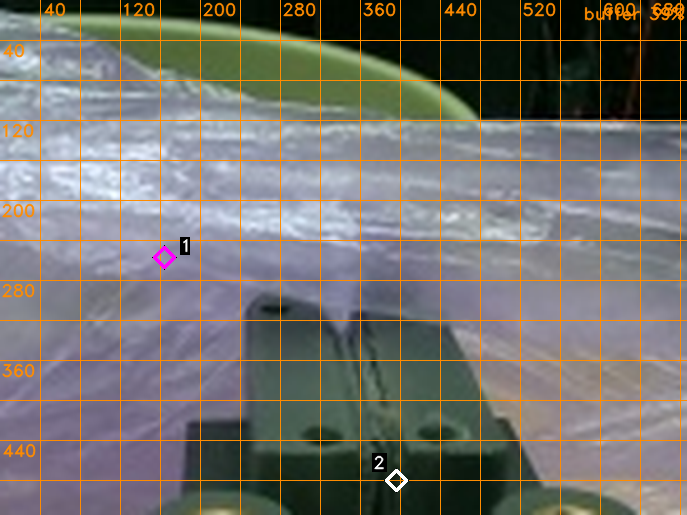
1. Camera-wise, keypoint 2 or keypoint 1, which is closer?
keypoint 2
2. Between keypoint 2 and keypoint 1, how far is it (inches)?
1.9
